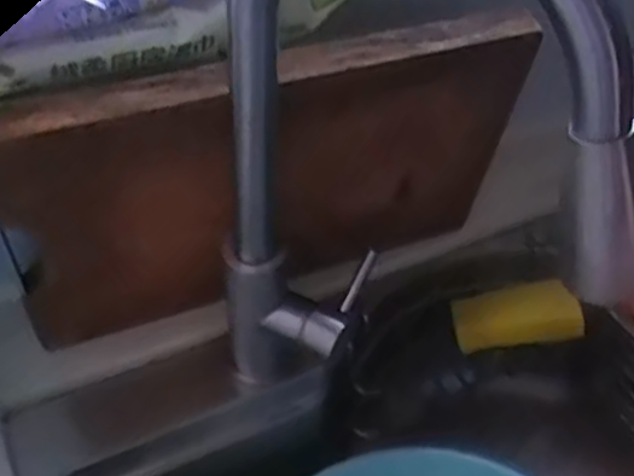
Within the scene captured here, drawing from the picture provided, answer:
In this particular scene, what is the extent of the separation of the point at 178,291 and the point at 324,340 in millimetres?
132

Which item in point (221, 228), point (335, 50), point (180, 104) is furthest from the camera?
point (221, 228)

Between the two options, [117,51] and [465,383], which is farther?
[465,383]

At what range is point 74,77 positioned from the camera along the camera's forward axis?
45.9 centimetres

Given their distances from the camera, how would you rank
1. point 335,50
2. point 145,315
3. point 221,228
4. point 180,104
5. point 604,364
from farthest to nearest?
1. point 604,364
2. point 145,315
3. point 221,228
4. point 335,50
5. point 180,104

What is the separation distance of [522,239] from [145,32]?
41.9cm

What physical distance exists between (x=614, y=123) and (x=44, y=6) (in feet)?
0.984

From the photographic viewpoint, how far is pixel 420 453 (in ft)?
2.212

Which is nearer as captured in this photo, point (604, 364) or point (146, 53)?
point (146, 53)

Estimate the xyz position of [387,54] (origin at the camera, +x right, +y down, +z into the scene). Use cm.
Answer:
(4.4, -11.6, 49.3)

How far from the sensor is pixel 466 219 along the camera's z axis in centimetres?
72.0

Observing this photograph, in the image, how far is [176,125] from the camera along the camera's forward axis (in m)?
0.469

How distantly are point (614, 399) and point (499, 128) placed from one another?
1.077 feet

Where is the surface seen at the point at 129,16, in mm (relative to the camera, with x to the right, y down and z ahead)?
(-106, -127, 455)

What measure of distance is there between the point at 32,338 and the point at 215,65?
27.2cm

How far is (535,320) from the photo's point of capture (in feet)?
2.252

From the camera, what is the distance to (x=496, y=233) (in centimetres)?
73.9

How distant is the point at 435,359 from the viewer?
77.1cm

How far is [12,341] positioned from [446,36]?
388mm

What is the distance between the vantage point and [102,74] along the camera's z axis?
46.3 cm

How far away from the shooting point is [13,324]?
60.7cm

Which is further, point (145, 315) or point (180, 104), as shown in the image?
point (145, 315)

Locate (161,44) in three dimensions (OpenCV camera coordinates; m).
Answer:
(-0.091, -0.113, 0.464)
